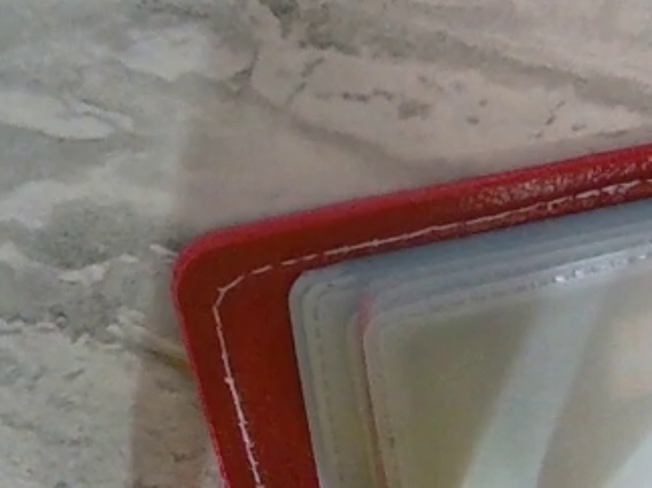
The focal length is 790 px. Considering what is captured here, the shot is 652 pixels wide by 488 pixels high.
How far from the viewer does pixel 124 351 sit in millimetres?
83

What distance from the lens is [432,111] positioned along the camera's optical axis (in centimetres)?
7.8

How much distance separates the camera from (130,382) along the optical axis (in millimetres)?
85

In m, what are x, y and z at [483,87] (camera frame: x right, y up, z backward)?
(0.016, 0.016, -0.078)

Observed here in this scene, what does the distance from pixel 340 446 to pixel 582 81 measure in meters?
0.05

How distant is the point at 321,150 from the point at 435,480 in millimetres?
38

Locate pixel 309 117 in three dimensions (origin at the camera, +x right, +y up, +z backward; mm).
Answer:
(-1, 12, -76)

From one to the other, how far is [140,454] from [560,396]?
4.6 cm

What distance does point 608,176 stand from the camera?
0.08 metres

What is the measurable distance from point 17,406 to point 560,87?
2.49 inches

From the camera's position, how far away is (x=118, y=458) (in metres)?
0.09

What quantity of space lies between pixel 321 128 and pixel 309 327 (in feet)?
0.06

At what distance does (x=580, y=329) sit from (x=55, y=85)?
0.06 metres

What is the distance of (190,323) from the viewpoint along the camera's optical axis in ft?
0.26

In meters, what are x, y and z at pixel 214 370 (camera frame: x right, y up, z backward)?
(-0.011, -0.013, -0.083)

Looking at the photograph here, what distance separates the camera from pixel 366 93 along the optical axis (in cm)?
7.6

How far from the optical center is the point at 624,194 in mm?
83

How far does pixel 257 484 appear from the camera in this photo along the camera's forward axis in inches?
3.49
